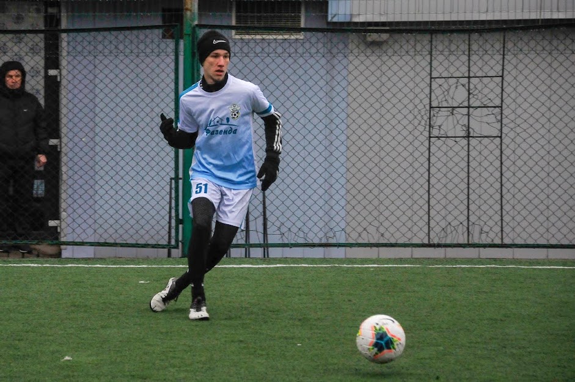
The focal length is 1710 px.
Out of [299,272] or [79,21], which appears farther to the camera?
[79,21]

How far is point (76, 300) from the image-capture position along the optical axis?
1192 cm

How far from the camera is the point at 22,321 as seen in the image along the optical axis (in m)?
10.4

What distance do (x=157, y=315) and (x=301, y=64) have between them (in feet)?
32.6

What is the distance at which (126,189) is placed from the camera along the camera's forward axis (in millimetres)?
20578

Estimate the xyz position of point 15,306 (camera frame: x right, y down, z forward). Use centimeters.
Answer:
(-181, 77, 1137)

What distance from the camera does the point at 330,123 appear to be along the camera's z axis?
20625 millimetres

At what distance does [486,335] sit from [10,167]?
31.9ft

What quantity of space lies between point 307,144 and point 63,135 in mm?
2939

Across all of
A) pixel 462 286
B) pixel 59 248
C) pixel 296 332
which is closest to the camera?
pixel 296 332

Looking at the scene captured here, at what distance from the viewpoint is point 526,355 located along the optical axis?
867 cm

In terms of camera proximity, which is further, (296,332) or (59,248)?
(59,248)

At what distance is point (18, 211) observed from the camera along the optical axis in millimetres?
18812

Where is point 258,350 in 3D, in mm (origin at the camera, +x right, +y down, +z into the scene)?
(-152, 828, 8867)

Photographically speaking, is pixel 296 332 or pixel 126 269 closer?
pixel 296 332

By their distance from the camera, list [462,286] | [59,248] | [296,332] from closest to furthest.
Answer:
[296,332], [462,286], [59,248]

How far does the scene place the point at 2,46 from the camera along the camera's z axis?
2080 centimetres

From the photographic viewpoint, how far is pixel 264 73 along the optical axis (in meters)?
20.3

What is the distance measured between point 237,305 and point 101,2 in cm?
943

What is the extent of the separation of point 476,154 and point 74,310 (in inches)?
403

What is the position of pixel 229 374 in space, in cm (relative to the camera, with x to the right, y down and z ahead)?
(-27, 84, 782)

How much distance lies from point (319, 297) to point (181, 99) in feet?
6.87

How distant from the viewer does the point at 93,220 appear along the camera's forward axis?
20.5 metres
